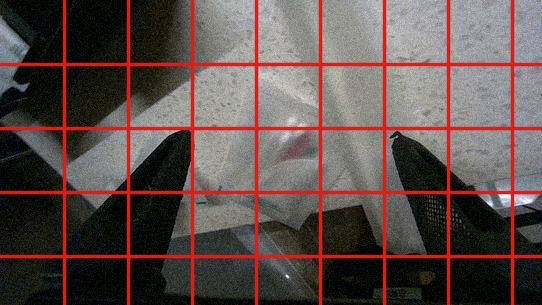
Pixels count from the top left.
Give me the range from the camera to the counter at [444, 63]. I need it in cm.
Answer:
11.5 cm
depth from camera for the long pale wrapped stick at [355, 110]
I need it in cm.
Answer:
14.0 cm
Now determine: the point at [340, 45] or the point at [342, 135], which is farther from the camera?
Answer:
the point at [342, 135]
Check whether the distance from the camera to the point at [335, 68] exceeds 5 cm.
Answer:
yes
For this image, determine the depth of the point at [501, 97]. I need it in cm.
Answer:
11.5 cm
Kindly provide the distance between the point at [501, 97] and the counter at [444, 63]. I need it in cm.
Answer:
2.8 cm
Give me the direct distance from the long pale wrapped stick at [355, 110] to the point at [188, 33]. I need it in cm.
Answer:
9.9 cm
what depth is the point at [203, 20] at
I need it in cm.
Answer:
14.4 cm
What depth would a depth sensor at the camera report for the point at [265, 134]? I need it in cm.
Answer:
16.5 cm
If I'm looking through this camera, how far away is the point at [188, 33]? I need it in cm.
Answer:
15.2 cm
